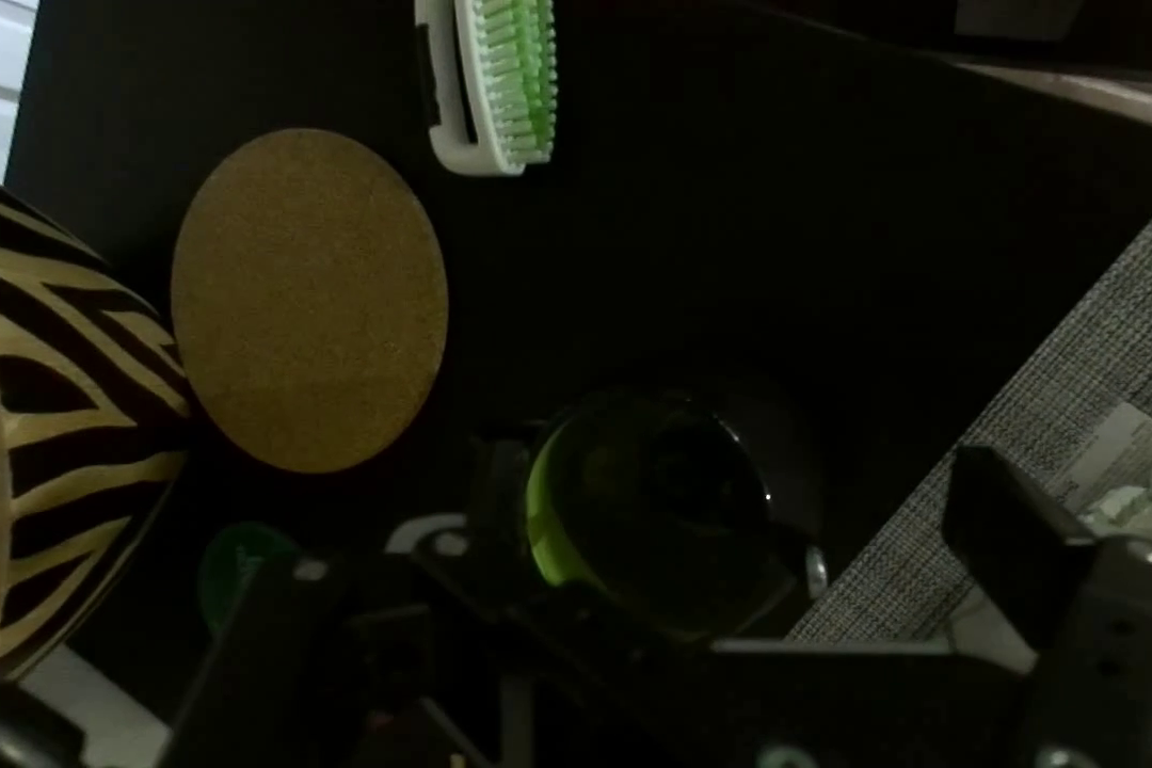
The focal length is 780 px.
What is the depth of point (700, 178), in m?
0.34
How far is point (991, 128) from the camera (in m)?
0.30
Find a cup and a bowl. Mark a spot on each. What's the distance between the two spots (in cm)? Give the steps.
Cup: pixel (559, 522), depth ≈ 28.6 cm
Bowl: pixel (75, 395), depth ≈ 33.7 cm
Difference in the image plane ≈ 21.5 cm
Depth difference = 33.7 - 28.6 = 5.1 cm
Distance = √(difference in the image plane² + depth difference²) = √(21.5² + 5.1²) = 22.1 cm
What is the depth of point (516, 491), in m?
0.14
